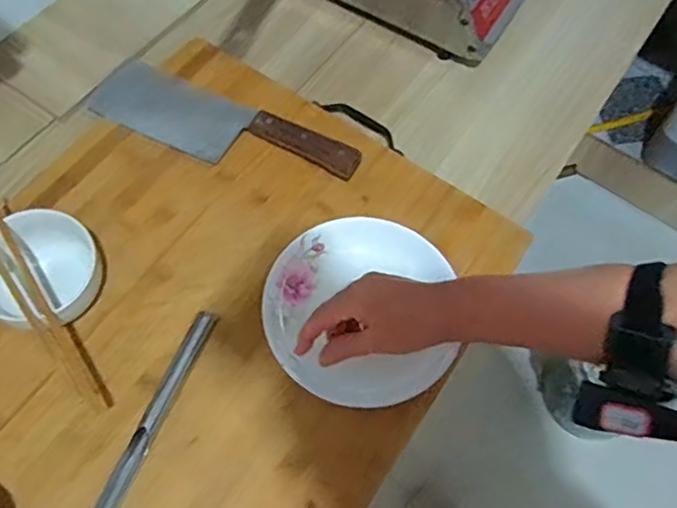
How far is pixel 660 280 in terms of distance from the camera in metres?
0.381

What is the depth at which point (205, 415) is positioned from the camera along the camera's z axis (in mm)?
532

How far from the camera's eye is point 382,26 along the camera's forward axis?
76.7cm

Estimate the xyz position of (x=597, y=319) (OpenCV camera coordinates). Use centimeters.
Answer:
(16.0, 4.1, 38.6)

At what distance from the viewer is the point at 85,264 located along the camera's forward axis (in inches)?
22.14

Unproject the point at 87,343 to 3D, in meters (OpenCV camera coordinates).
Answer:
(-0.221, 0.079, 0.552)

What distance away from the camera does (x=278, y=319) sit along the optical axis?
21.54 inches

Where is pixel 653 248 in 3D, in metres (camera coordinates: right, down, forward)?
(0.717, -0.012, 1.425)

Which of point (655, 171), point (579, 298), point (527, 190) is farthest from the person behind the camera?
point (655, 171)

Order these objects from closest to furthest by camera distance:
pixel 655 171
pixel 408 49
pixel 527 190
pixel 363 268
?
1. pixel 363 268
2. pixel 408 49
3. pixel 527 190
4. pixel 655 171

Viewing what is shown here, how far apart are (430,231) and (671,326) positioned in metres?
0.299

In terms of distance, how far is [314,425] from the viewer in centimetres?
53.3

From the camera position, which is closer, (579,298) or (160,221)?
(579,298)

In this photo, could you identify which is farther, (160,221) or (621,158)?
(621,158)

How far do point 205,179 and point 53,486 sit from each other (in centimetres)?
30.7

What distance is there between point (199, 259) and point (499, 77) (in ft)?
2.148

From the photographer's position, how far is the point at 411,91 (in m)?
0.786

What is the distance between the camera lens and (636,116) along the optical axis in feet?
4.635

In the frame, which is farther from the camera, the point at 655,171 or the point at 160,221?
the point at 655,171

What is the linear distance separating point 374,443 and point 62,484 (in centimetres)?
25.3

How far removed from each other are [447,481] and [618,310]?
2.986 feet

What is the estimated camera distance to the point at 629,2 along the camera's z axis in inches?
37.67

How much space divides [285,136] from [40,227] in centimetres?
24.6
